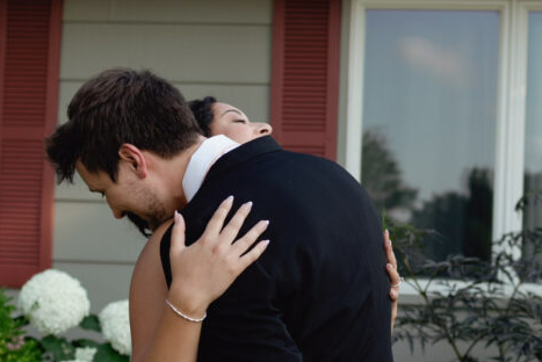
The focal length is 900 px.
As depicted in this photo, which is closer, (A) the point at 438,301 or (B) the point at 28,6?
(A) the point at 438,301

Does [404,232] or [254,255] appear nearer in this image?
[254,255]

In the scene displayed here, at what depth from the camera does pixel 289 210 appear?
150 centimetres

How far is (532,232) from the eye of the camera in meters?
3.76

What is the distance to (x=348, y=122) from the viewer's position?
16.1 ft

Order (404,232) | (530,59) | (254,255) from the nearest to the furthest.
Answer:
(254,255) → (404,232) → (530,59)

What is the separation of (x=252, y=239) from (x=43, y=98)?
13.0 ft

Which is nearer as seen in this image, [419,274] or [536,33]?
[419,274]

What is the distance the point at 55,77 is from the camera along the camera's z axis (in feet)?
16.9

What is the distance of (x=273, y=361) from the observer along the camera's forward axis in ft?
4.52

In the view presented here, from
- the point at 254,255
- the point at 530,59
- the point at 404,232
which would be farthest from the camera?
the point at 530,59

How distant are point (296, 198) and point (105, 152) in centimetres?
37

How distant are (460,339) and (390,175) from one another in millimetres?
1308

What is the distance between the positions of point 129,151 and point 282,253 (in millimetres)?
365

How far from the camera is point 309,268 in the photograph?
4.84 ft

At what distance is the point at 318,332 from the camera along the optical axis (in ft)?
4.88

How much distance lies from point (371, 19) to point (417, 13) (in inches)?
9.8

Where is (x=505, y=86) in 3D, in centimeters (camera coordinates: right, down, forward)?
(126, -51, 481)

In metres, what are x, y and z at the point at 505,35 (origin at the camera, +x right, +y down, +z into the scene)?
(1.26, -0.78, 4.83)

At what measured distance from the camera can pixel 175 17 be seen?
5099 mm

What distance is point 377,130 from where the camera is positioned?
4982mm

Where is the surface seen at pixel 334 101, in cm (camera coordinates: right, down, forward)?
(35, -43, 490)

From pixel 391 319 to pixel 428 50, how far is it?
3.44 m
